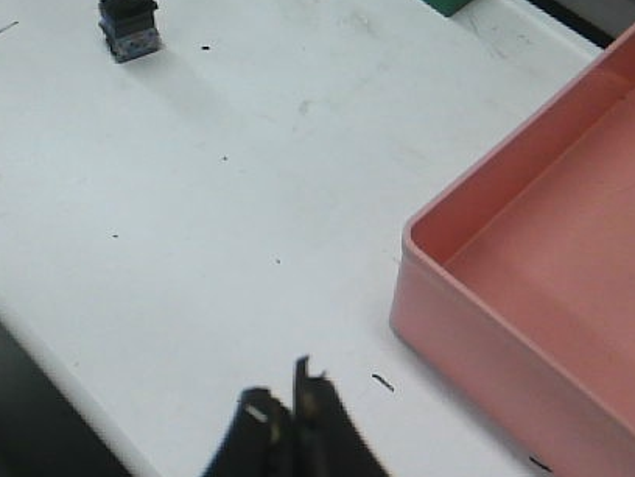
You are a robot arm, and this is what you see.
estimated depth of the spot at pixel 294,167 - 53 centimetres.
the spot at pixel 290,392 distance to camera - 45 centimetres.
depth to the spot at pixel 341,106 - 57 centimetres.
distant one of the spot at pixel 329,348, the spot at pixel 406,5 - The spot at pixel 406,5.
